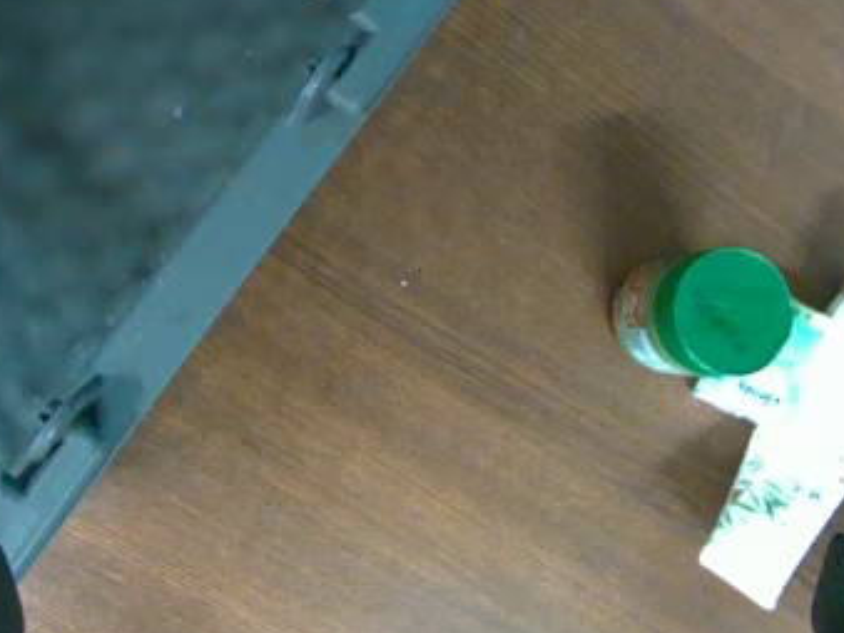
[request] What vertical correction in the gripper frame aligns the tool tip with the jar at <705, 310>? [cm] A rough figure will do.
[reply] The gripper should go 11 centimetres down.
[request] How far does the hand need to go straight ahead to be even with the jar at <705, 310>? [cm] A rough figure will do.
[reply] That'd be 29 centimetres.
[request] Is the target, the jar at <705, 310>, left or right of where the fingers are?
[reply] The answer is right.
